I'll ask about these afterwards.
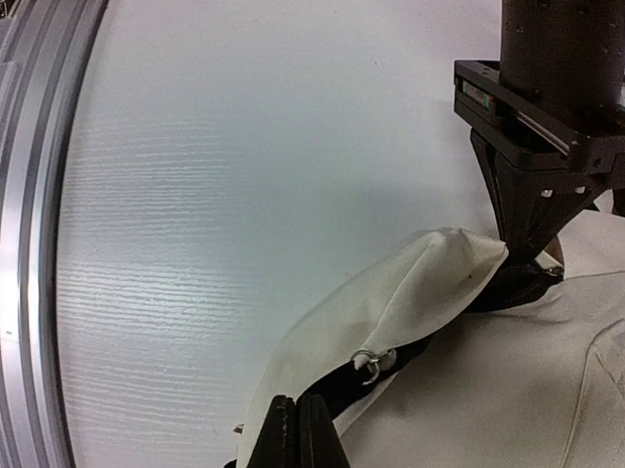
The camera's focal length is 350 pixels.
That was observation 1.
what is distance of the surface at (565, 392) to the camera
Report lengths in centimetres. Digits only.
19.4
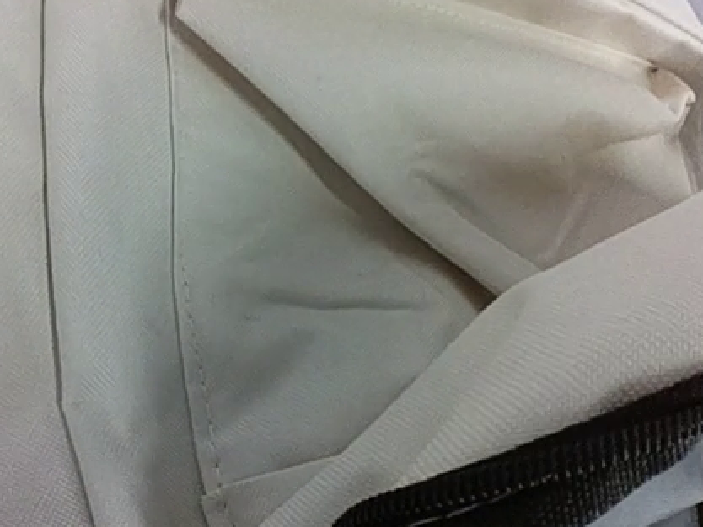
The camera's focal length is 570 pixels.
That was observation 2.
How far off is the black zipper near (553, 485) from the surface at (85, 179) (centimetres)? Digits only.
12.6
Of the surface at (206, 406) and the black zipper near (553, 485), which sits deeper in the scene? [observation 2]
surface at (206, 406)
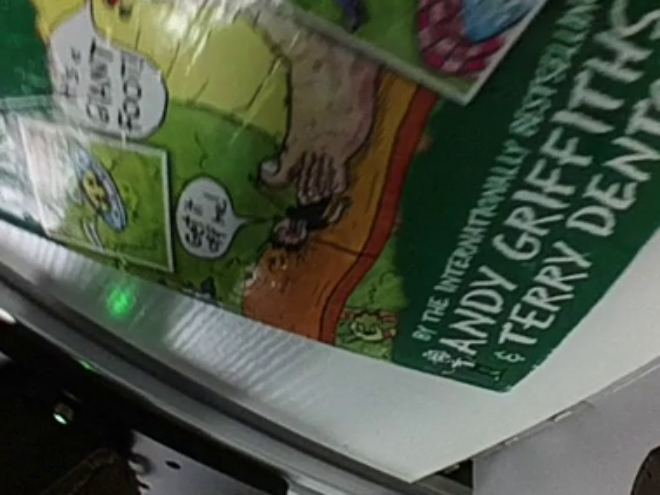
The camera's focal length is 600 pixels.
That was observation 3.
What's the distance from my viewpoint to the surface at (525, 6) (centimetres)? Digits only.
8.5
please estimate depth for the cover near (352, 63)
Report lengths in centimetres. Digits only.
9.9
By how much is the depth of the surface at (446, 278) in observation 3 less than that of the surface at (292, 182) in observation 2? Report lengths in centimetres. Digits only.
3.4
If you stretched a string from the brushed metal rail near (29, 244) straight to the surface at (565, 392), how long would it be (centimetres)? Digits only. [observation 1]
38.9
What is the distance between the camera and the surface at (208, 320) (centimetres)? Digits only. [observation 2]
14.5
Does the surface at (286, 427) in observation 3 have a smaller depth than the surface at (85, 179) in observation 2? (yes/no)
no
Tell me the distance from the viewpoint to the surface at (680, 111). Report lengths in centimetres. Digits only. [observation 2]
23.1
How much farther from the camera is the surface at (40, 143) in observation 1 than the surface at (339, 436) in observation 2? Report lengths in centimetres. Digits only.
3.0
